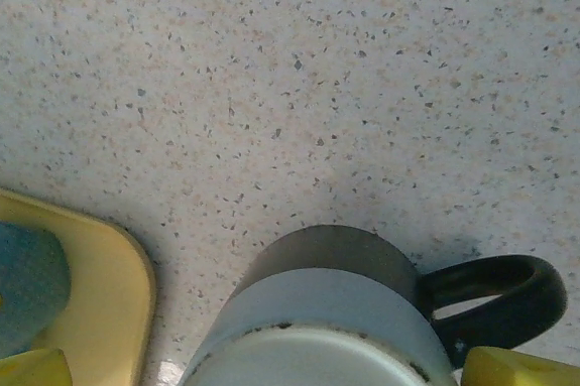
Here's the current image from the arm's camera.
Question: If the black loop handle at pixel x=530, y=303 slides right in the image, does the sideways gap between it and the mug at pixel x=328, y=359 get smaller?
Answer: no

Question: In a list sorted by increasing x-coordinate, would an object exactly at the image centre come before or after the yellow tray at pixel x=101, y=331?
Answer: after

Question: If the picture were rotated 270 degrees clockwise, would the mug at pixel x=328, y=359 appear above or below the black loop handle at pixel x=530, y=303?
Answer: below

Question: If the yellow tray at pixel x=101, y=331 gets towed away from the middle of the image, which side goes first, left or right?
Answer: left

